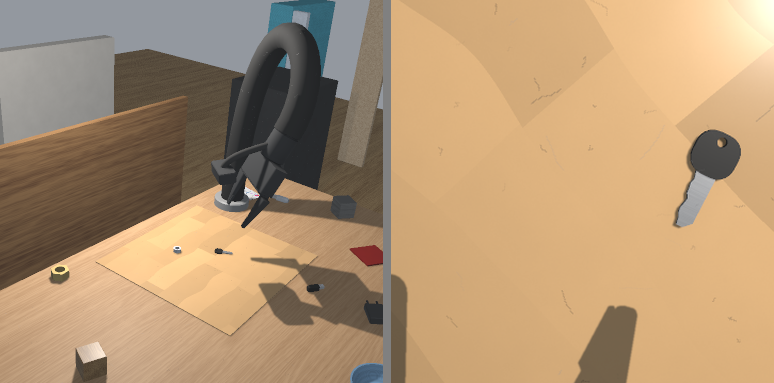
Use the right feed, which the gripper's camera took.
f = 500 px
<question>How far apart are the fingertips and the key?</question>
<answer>approximately 11.2 cm</answer>
